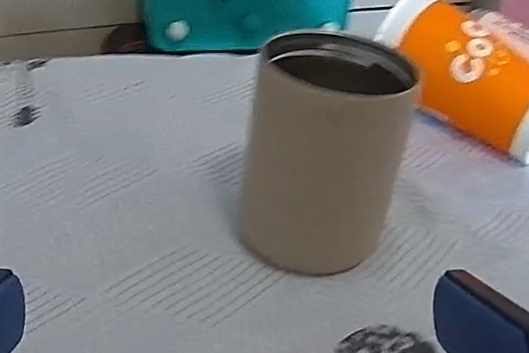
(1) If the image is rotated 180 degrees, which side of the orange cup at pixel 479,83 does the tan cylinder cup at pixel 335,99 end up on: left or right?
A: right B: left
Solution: A
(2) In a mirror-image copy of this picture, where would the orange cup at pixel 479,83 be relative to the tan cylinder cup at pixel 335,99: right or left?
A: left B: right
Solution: A
